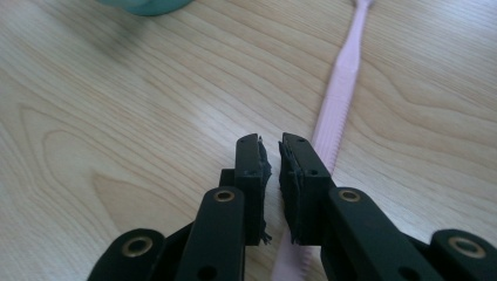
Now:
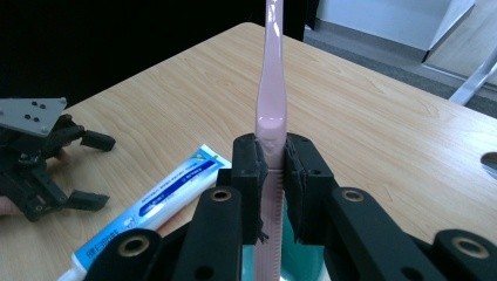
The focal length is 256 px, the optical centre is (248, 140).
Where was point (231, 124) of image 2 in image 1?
out of view
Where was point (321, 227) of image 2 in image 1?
on the gripper
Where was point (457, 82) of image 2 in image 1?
out of view
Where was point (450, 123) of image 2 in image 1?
out of view
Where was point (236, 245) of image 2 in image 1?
on the gripper
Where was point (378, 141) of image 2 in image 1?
out of view
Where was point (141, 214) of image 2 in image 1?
out of view
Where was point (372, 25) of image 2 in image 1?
out of view
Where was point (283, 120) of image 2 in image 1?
moved
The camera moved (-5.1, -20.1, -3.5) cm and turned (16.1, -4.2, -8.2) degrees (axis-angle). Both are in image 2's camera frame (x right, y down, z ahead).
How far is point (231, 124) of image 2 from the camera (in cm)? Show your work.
Same point in image 1: out of view, so can't triangulate
Depth by eye ≈ 38.7 cm
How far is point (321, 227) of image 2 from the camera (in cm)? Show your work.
Same point in image 1: it moves with the camera, so can't triangulate
Depth by eye ≈ 7.8 cm
